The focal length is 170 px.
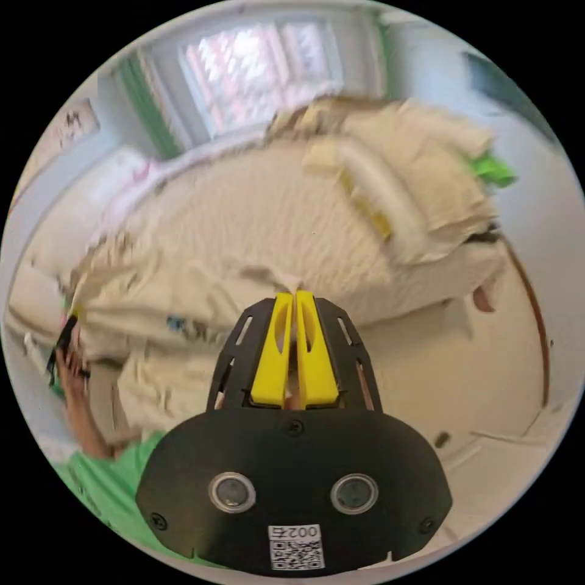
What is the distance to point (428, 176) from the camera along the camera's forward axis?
0.645ft
